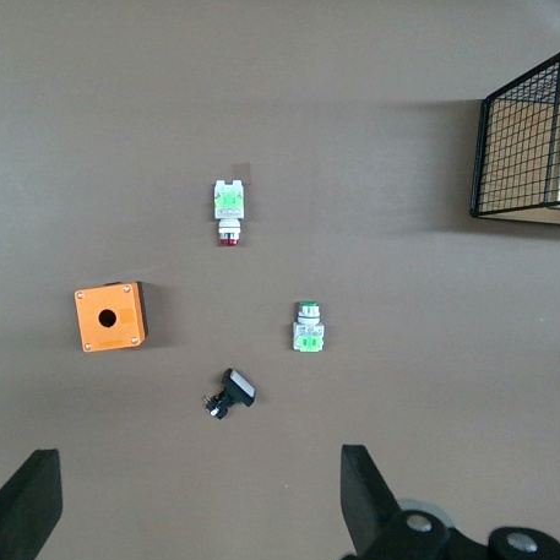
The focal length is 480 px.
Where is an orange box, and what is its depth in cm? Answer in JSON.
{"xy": [112, 310], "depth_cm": 57.8}
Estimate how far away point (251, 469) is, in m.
0.657
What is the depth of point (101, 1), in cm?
61.2
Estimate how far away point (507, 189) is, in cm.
57.0
